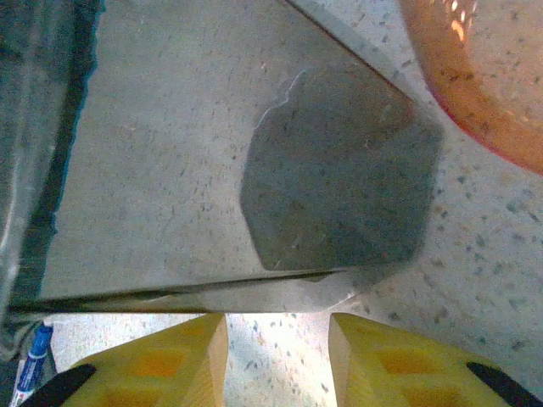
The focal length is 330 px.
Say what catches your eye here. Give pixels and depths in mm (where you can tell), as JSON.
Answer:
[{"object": "dark gray cup", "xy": [339, 178]}, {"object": "orange cup", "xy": [483, 68], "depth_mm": 88}]

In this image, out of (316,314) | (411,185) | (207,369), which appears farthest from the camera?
(316,314)

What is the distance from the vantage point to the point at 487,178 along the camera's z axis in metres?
0.085

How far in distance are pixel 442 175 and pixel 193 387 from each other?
0.270ft

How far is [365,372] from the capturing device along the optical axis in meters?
0.061

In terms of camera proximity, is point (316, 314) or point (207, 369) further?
point (316, 314)

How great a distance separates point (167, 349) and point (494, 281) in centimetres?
7.9

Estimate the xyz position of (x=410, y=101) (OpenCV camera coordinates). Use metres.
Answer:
(0.043, -0.033, 0.103)

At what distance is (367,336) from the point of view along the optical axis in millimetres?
75

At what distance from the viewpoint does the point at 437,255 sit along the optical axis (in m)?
0.092

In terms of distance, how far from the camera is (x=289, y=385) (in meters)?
0.124

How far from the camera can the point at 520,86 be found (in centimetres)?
8.2

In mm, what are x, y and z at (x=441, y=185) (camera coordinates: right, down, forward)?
(48, -6, 93)

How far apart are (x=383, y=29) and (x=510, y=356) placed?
104 millimetres

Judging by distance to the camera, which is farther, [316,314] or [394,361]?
[316,314]

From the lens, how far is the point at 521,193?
0.080 meters

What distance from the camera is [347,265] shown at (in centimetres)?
11.2
